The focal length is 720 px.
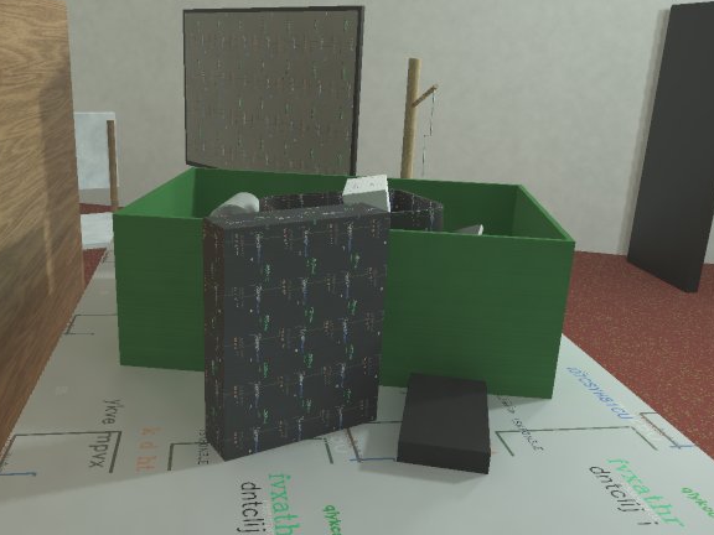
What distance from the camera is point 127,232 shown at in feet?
3.099

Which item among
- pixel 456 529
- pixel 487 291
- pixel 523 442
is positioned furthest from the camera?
pixel 487 291

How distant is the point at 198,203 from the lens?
1332mm

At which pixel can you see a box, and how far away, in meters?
(291,323), 0.785 meters

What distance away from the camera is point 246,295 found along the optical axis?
0.743 meters

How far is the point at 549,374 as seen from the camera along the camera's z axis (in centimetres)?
97.4

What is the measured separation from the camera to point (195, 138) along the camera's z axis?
5.742 ft

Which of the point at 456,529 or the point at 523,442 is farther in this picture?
the point at 523,442

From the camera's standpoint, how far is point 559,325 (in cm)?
95.3

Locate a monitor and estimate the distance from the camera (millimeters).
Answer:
(273, 88), 1510 millimeters

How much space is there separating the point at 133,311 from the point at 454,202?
0.613m

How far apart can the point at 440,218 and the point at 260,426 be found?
426mm

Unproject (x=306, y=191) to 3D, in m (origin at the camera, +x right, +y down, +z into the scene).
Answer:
(-0.092, -0.140, 1.316)

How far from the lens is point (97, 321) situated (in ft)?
3.785

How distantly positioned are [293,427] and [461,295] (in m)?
0.285

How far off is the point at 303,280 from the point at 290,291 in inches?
0.73

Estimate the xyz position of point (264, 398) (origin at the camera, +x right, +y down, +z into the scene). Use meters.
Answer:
(-0.103, 0.145, 0.792)

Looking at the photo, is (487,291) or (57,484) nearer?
(57,484)

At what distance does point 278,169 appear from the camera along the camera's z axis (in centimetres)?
154.4
